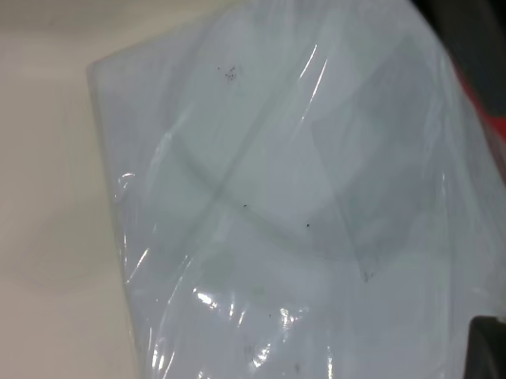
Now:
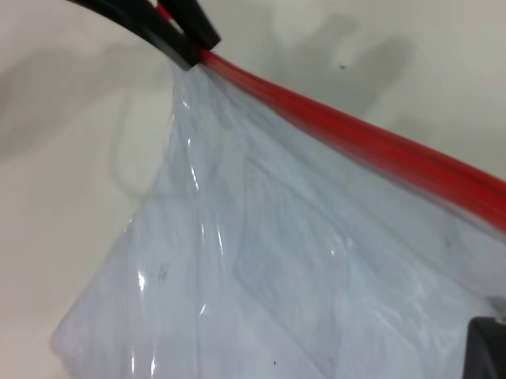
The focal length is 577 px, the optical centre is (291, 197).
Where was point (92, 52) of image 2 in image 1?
out of view
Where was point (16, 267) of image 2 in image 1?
[29, 200]
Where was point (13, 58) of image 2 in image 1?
out of view
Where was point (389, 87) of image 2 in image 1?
out of view
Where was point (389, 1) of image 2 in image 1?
out of view
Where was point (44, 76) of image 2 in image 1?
out of view
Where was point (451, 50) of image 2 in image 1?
out of view
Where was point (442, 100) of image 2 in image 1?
out of view
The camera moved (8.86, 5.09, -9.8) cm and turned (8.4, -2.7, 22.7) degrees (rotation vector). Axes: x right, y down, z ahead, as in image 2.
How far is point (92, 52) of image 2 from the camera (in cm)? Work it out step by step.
Match in image 1: out of view, so can't triangulate
Estimated depth: about 50.2 cm
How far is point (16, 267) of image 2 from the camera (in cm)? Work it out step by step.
Match in image 1: (29, 200)
Lens distortion: small
Corrected for the turn = (29, 200) rotated by (-8.4, 2.7, -22.7) degrees = (93, 379)
Shift in y = 379 - 267 = 112 px
Pixels from centre = 379 - 197 = 182 px
Depth = (focal length * move down - pixels from centre * move ahead) / shift = (577 * 5.09 - 182 * (-9.8)) / 112 = (2936.93 - (-1783.6)) / 112 = 4720.53 / 112 = 42.1 cm
